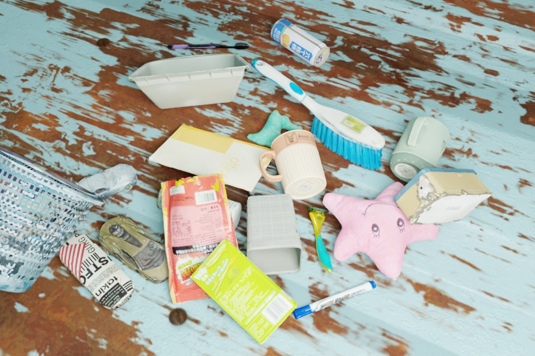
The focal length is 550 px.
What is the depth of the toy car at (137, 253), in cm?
96.6
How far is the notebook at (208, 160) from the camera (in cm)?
106.3
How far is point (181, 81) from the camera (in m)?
1.044
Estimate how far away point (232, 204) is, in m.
0.969
